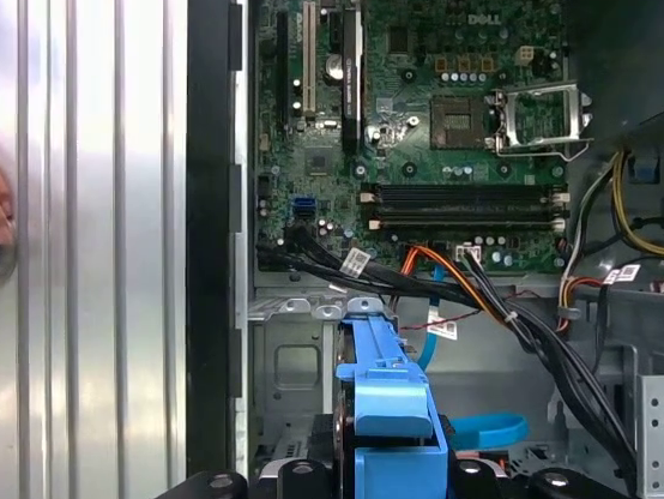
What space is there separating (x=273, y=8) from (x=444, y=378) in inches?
12.92

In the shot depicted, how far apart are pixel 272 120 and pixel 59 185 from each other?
18.6 cm

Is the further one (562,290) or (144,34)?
(144,34)

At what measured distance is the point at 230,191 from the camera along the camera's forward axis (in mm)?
222

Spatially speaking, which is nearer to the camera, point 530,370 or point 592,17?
point 592,17

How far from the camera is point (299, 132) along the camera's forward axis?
37.7 cm

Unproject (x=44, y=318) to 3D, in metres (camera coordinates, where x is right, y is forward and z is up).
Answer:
(-0.236, 0.395, -0.057)

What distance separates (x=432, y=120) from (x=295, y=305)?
216 mm

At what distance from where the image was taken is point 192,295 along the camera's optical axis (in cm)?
21.6

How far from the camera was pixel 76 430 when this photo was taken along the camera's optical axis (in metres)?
0.393

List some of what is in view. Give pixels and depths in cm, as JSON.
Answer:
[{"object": "motherboard", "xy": [445, 94], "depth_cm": 37.7}]

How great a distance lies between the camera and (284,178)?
1.231ft

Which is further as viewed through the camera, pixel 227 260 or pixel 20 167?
pixel 20 167

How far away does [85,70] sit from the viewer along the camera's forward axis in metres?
0.399

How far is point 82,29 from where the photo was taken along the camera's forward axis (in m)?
0.400

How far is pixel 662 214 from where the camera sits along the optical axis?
380mm

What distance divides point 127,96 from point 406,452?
387mm

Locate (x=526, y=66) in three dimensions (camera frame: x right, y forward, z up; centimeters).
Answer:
(15.6, 37.5, 14.7)
